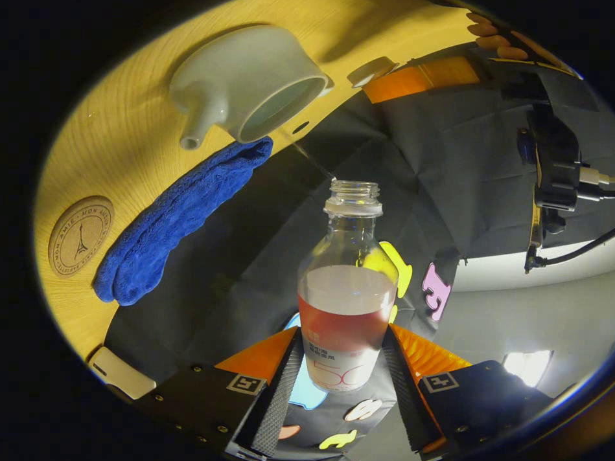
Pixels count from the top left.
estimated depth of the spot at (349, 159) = 67 cm.
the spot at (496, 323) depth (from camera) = 147 cm.
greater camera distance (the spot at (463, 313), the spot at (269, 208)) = The spot at (463, 313).
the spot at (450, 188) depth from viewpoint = 88 cm.
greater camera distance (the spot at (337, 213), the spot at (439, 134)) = The spot at (439, 134).
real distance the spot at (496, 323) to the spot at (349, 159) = 273 cm.
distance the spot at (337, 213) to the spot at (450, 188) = 109 cm.
